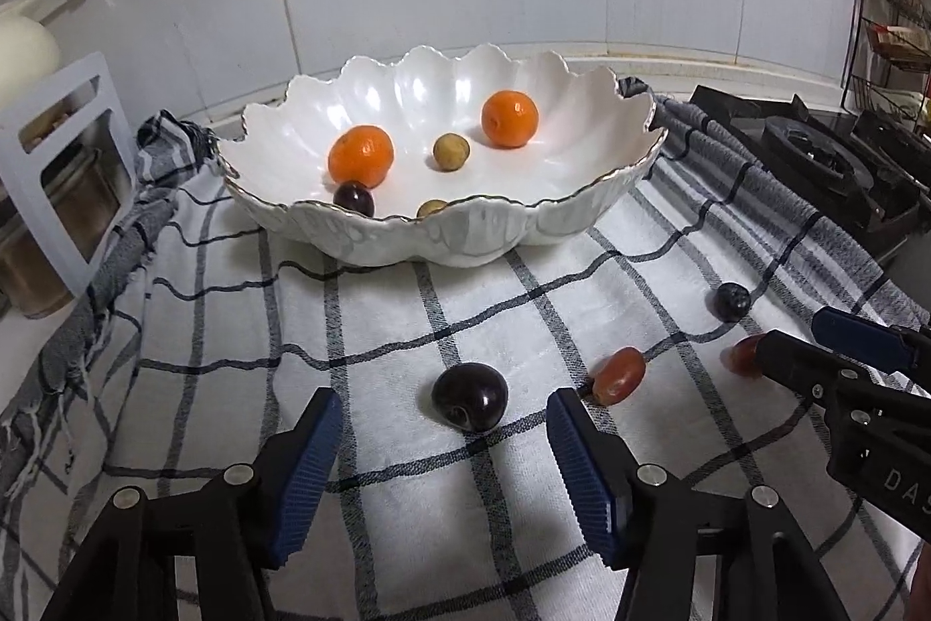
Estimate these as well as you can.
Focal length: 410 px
Putting the red grape tomato @ (618,375) into the spot the dark plum currently occupies means moving it which way in the image, right or left?
=> Left.
If someone named the wrong side of the small tan fruit @ (451,153) for the red grape tomato @ (618,375) from the camera's view, which side would the error say: left or right?
=> Left.
